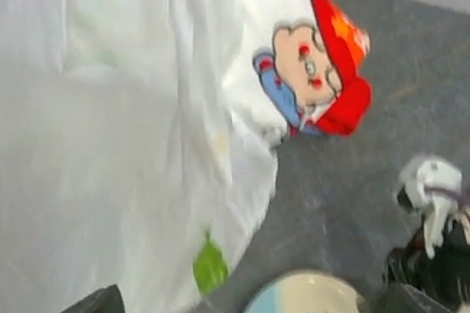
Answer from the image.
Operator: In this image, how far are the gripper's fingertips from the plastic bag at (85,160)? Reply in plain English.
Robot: 0.159 metres, roughly.
